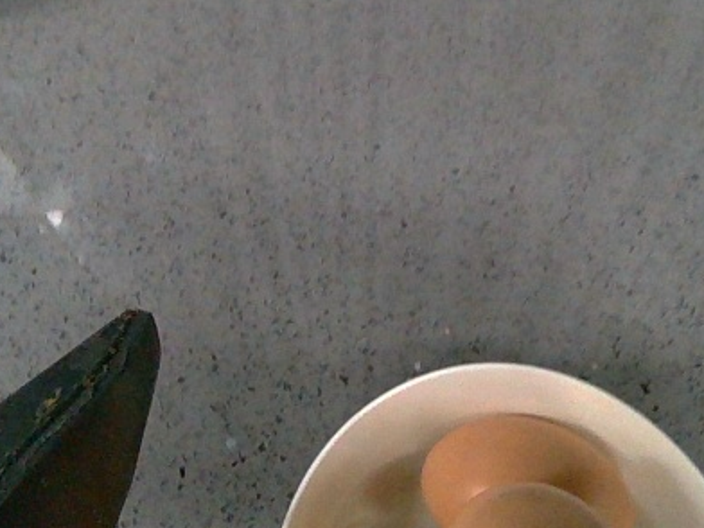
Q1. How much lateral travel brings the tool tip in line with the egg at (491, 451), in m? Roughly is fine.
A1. Something like 0.02 m right.

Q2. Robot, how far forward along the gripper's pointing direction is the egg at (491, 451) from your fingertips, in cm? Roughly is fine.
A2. Estimated 5 cm.

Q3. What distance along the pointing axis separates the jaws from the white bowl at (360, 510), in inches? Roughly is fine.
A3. Something like 2 in.

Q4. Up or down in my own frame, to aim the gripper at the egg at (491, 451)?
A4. The gripper should go down.

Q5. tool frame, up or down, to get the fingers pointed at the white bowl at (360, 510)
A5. Move the gripper down.

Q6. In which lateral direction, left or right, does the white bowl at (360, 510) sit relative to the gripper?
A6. Left, judging by the image.

